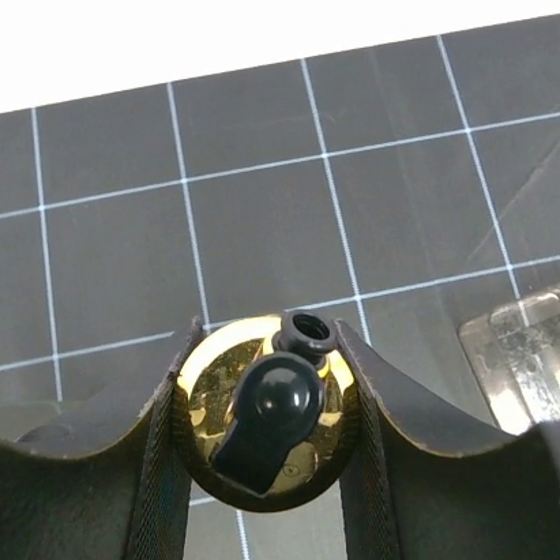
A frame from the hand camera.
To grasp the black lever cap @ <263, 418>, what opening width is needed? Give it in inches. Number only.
0.5
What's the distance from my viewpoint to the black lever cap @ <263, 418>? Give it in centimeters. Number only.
8.6
